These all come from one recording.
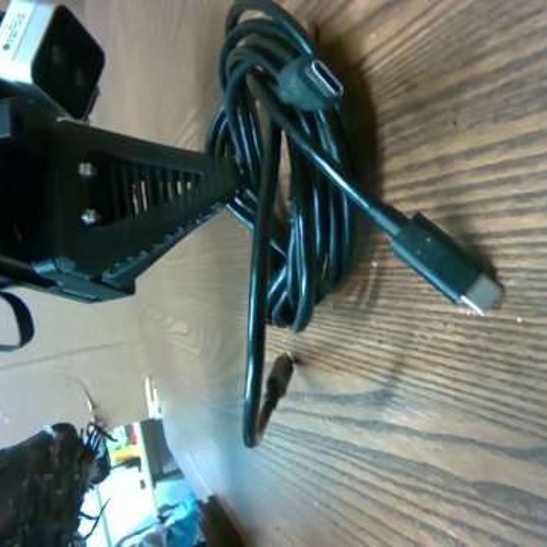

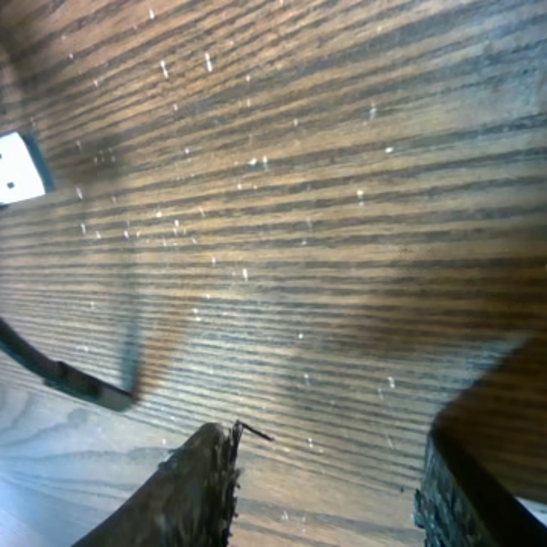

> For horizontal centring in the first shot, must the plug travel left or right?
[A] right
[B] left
B
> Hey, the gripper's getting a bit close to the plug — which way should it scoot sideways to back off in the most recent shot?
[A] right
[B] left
A
